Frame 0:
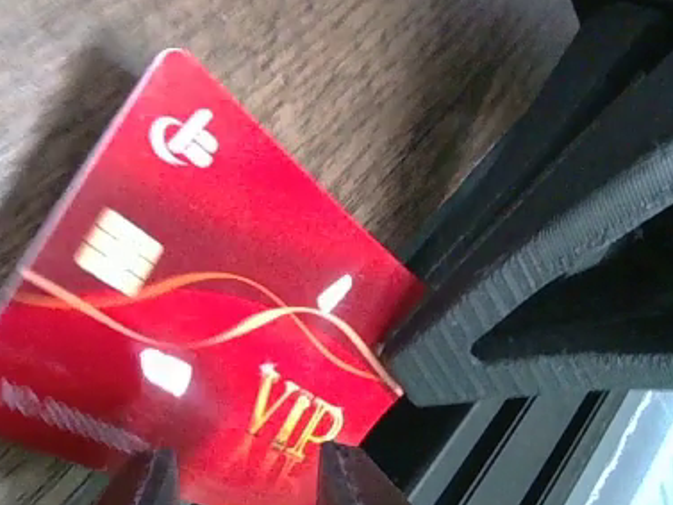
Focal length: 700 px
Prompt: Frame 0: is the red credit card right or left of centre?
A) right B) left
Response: B

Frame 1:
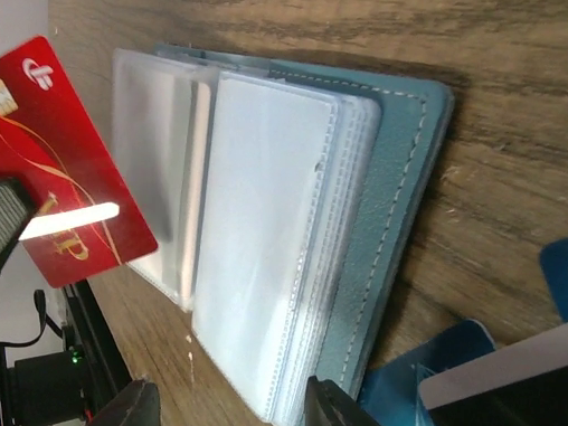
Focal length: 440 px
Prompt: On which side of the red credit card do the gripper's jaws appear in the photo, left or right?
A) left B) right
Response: B

